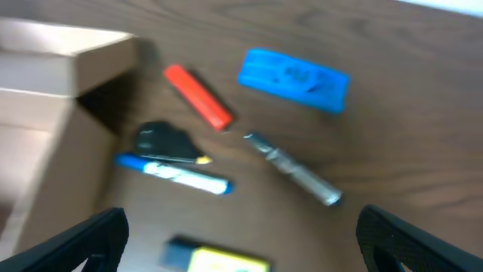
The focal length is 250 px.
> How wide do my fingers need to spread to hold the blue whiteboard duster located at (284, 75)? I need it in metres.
0.056 m
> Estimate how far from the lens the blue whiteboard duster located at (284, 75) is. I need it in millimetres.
323 mm
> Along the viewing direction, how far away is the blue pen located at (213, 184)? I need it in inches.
11.1 in
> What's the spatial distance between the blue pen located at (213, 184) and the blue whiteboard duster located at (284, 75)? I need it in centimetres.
16.6 cm
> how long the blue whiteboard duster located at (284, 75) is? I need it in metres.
0.144 m
